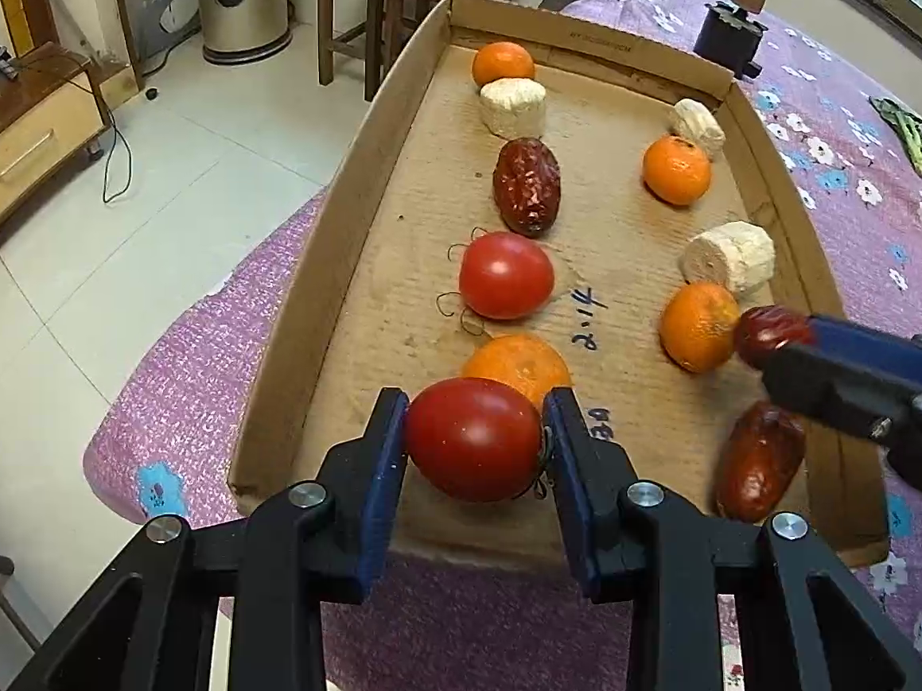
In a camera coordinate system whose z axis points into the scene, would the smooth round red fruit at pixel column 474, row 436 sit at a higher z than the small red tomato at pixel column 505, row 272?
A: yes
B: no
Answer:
B
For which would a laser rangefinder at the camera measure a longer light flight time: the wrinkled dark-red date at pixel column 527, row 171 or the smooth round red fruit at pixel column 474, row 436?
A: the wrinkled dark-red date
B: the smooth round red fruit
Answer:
A
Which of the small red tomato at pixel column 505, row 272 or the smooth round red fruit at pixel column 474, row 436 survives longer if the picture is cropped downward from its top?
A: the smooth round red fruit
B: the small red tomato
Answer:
A
